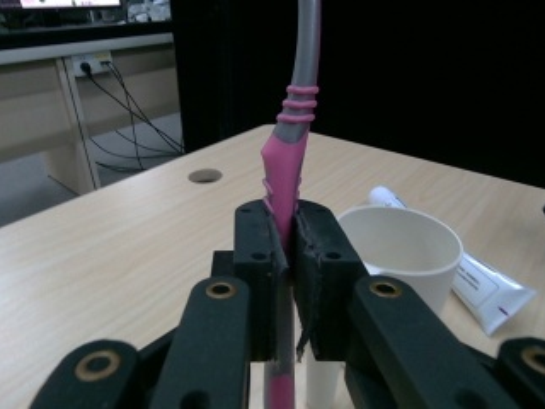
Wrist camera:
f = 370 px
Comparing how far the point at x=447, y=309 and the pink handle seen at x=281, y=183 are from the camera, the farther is the point at x=447, y=309.
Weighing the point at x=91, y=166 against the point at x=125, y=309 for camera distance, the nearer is the point at x=125, y=309.
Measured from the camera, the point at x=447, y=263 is 23.7 cm away.
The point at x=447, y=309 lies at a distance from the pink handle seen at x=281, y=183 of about 27.2 cm.
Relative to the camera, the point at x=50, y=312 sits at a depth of 29.6 cm.
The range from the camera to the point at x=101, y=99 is 157.0 cm.
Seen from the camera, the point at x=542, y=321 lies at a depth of 30.4 cm.
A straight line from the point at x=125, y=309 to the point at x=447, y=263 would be 24.7 cm long.
